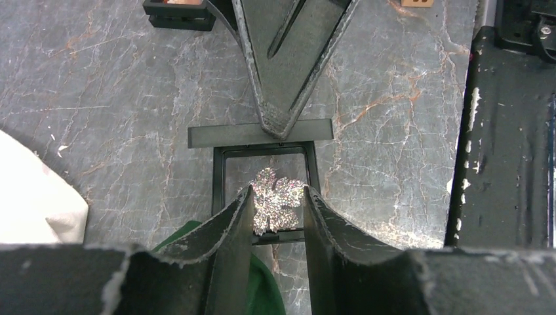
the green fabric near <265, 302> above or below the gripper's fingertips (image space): below
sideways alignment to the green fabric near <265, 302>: left: 1 cm
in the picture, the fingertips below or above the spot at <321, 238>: above
